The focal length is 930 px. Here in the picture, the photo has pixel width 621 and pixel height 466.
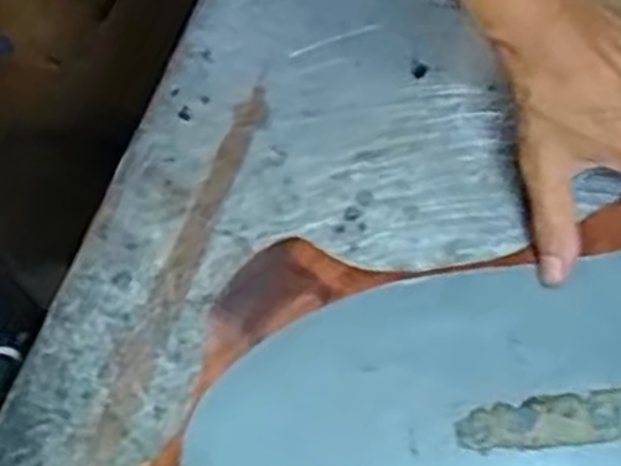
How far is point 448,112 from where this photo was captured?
1.667 feet

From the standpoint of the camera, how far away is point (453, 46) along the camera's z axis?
52.4 cm

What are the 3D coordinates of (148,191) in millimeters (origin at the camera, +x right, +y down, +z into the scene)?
(-85, -22, 497)

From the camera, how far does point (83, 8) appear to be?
1.569 meters

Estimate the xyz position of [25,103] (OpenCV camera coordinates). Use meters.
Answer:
(-0.475, -0.216, 1.599)

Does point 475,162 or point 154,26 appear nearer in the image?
point 475,162

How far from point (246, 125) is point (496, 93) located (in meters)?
0.139

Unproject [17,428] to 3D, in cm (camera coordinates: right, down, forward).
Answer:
(-13.7, 9.2, 44.5)

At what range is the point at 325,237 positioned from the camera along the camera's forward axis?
481 millimetres

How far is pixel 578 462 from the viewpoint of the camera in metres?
0.416

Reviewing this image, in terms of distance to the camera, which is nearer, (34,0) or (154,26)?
(34,0)

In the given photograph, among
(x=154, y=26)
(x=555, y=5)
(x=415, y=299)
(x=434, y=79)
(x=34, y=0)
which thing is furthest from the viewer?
(x=154, y=26)

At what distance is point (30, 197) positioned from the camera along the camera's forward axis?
5.279 feet

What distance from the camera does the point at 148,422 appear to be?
1.455 feet

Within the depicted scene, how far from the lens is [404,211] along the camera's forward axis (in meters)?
0.485

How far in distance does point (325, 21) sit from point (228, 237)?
0.146 m

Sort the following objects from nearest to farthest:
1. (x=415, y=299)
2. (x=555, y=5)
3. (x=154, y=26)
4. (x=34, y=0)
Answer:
(x=555, y=5)
(x=415, y=299)
(x=34, y=0)
(x=154, y=26)

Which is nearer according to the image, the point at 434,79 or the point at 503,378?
the point at 503,378

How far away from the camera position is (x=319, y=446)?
430 millimetres

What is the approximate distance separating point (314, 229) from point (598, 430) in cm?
17.2

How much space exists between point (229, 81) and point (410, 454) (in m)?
0.231

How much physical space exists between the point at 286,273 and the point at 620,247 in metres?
0.170

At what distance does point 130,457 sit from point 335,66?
240mm
